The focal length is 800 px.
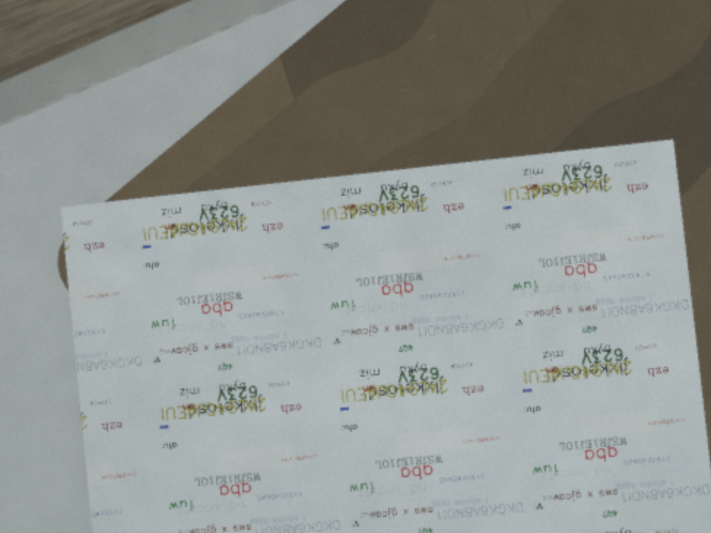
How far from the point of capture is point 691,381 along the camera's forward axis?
266 millimetres

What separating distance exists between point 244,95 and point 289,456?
124mm

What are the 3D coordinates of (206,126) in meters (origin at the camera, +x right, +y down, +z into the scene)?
(-0.051, -0.048, 0.277)

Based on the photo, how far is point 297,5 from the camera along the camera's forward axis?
278 millimetres

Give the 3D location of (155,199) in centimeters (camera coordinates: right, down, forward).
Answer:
(-6.9, -2.3, 27.7)

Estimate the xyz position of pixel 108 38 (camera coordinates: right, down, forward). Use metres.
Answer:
(-0.312, -0.288, 1.022)

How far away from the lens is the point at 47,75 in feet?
3.357

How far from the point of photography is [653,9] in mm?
272

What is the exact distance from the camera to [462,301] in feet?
0.888

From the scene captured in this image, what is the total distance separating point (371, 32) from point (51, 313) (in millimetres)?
146

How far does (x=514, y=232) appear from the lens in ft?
0.888

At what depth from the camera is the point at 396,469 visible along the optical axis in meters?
0.270

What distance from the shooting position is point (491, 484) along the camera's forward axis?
26.8 centimetres

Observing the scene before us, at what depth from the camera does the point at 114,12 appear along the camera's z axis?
96.8 cm
